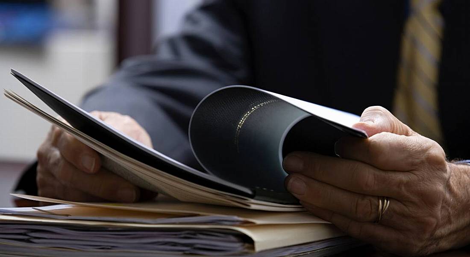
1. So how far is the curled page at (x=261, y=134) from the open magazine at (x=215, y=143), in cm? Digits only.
4.0
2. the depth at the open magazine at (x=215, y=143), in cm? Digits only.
59.8
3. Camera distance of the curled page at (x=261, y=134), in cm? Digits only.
61.4
